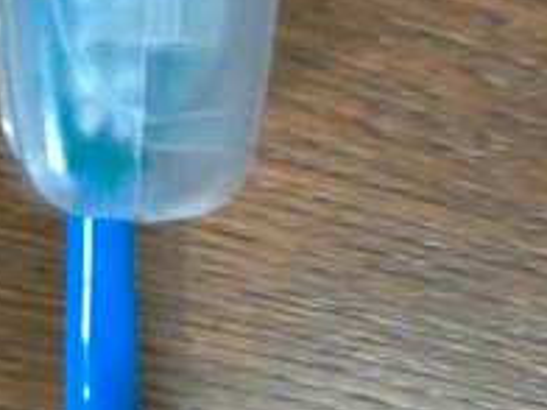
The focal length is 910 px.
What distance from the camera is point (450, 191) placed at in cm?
8.9

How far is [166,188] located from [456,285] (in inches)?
1.44

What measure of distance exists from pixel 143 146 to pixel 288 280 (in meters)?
0.028

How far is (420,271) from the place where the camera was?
0.090 meters

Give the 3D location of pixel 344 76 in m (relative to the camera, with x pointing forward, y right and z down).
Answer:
(0.085, 0.006, -0.011)

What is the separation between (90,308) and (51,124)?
0.022 m

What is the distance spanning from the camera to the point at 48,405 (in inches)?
3.37

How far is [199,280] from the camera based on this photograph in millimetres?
86

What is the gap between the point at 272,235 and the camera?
8.7cm

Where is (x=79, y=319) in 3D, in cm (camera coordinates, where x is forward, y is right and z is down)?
(8.0, -1.8, 1.0)

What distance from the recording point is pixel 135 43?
62mm

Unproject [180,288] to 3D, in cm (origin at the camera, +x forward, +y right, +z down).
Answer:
(8.6, -0.9, 0.8)

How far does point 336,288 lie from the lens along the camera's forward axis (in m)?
0.089

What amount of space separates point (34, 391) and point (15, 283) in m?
0.011

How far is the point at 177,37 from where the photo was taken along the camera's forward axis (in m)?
0.062

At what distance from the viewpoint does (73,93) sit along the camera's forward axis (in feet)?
0.206
